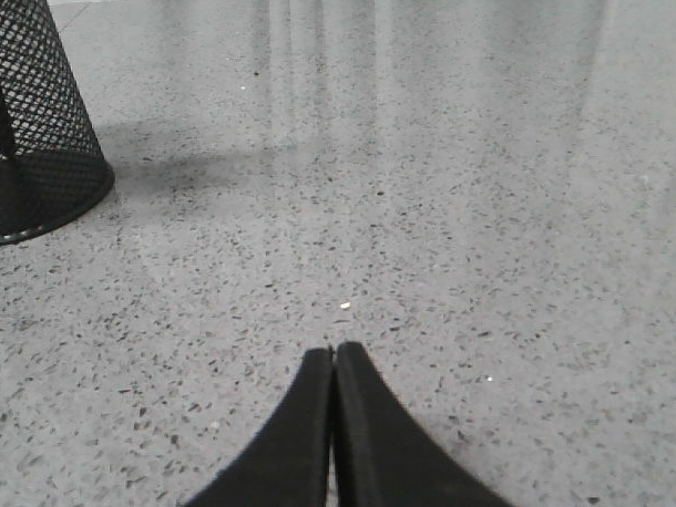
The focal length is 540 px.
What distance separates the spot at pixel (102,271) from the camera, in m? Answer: 0.215 m
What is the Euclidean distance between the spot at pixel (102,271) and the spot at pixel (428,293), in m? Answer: 0.127 m
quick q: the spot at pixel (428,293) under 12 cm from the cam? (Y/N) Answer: N
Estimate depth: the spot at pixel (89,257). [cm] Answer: 22.3 cm
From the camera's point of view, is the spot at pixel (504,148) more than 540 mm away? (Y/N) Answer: N
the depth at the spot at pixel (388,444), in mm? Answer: 77 mm
